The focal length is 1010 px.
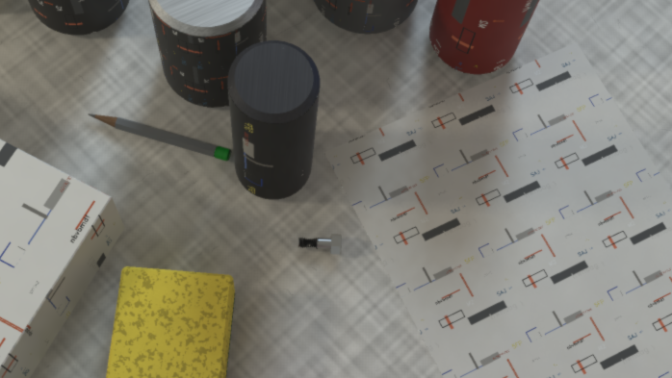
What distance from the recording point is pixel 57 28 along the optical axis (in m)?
0.717

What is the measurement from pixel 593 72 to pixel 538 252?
0.149 metres

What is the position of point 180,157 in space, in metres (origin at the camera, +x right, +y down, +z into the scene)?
(-0.108, -0.022, 0.701)

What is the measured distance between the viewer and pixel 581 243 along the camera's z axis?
0.696m

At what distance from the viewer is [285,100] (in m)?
0.573

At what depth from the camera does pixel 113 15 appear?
0.720 meters

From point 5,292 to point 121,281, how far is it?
0.070 m

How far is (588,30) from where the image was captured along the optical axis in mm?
757

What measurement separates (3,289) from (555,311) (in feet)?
1.162

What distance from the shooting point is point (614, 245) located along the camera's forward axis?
0.697 m

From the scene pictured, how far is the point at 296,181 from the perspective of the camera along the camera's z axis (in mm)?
670

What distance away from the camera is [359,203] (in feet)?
2.284

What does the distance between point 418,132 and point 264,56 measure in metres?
0.173

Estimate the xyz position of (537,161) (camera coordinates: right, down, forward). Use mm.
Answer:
(143, -20, 716)
